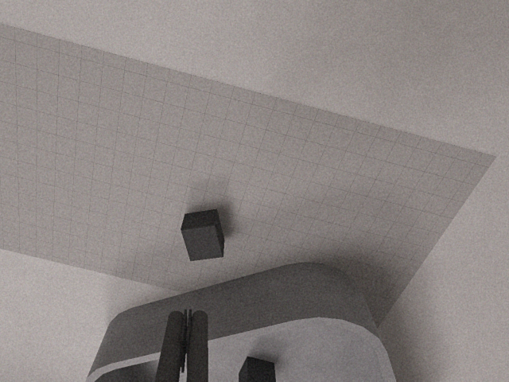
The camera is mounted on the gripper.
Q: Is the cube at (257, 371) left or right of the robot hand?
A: Right.
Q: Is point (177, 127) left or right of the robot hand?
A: Left.
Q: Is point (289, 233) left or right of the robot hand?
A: Right.
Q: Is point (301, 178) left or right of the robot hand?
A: Right.
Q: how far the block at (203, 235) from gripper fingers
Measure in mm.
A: 123 millimeters.
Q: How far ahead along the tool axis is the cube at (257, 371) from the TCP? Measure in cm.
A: 18.3 centimeters.
